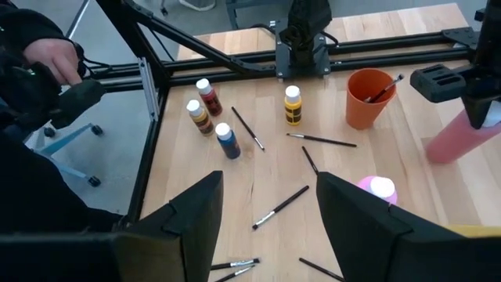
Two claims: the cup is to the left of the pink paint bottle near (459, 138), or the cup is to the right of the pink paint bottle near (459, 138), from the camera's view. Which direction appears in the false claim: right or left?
Right.
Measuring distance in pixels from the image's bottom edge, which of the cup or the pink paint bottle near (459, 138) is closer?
The pink paint bottle.
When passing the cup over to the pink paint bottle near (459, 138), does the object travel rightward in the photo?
Yes.
